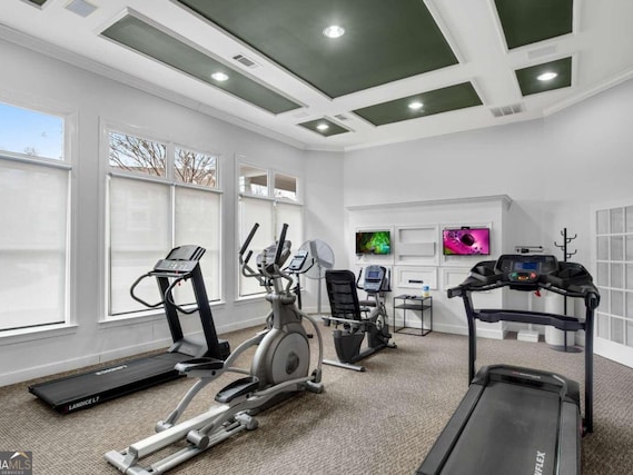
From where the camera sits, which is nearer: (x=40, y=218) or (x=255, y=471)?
(x=255, y=471)

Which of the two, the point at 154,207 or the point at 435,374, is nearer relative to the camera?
the point at 435,374

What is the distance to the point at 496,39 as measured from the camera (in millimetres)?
4013

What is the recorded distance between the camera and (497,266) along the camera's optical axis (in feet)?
10.8

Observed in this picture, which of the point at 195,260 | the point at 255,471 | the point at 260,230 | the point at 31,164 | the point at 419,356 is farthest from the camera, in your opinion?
the point at 260,230

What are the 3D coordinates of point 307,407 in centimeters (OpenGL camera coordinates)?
(-8, -155, -338)

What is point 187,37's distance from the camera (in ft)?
13.1

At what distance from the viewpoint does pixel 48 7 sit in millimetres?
3518

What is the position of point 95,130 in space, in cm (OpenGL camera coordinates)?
(-274, 132, -461)

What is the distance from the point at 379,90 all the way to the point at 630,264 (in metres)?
3.90

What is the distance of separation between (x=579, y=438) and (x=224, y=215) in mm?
5293

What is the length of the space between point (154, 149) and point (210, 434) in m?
4.09

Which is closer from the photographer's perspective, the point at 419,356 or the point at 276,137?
the point at 419,356

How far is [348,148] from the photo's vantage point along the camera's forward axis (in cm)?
816

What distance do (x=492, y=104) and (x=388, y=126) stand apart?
176 centimetres

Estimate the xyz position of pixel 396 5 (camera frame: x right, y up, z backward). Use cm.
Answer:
(75, 217, -346)

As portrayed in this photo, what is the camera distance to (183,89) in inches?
210

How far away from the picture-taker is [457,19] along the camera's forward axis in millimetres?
3711

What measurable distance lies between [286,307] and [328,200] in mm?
4825

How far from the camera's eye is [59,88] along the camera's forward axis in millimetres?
4298

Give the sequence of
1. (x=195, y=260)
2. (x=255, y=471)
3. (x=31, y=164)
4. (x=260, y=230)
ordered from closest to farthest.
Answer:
1. (x=255, y=471)
2. (x=195, y=260)
3. (x=31, y=164)
4. (x=260, y=230)

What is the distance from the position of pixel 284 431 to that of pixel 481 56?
4527 millimetres

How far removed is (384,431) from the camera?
2942mm
